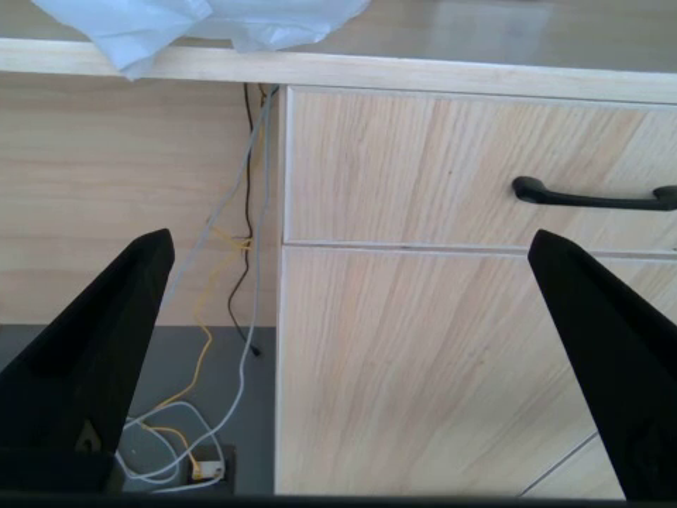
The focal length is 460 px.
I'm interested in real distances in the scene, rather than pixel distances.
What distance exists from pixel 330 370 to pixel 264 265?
641 millimetres

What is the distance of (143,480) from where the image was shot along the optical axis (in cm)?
103.9

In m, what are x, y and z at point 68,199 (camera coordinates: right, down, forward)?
(-0.550, -0.109, 0.975)

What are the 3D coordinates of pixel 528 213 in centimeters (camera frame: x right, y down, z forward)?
(13.8, -2.9, 36.3)

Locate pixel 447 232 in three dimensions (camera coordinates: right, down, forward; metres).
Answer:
(0.082, -0.016, 0.373)

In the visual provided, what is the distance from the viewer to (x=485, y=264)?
1.324 feet

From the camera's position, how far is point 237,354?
1.240 m

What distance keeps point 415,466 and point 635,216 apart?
517 millimetres

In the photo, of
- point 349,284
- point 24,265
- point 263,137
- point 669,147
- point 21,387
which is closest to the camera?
point 21,387

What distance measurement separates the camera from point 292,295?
42.1 cm

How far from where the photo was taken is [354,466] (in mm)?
735

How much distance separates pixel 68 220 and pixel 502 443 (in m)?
0.929

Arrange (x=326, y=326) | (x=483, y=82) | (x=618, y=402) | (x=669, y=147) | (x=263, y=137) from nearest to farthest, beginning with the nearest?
(x=618, y=402) → (x=483, y=82) → (x=669, y=147) → (x=326, y=326) → (x=263, y=137)

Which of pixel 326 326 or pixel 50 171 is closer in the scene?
pixel 326 326

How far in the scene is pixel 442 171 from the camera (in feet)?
1.081

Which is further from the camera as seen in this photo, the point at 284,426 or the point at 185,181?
the point at 185,181

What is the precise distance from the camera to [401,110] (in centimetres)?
29.5

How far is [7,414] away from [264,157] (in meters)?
0.865

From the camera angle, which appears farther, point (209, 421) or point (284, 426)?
point (209, 421)

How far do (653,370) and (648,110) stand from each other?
27.7cm

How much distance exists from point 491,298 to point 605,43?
0.214 meters

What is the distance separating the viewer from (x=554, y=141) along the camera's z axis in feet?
1.045

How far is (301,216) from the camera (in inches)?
13.90
